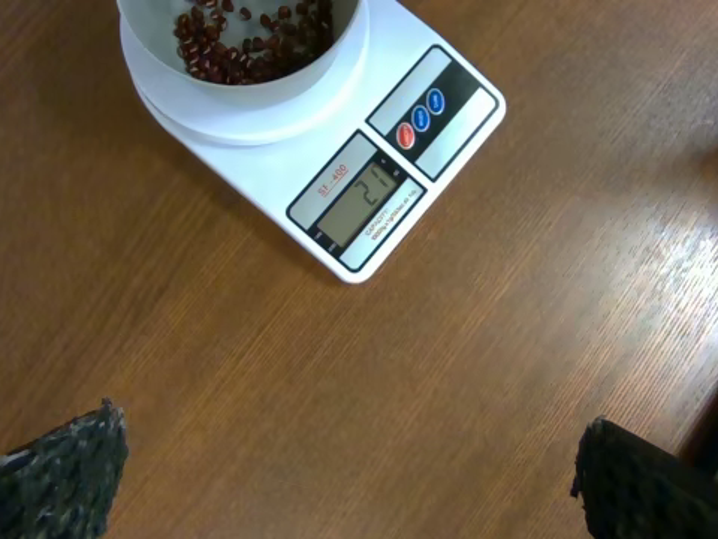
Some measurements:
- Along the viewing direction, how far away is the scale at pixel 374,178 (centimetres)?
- 29.0 centimetres.
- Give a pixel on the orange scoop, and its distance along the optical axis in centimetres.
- No orange scoop in this image.
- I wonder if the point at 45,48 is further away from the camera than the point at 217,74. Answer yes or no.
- Yes.
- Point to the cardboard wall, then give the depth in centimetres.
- Not in the image.
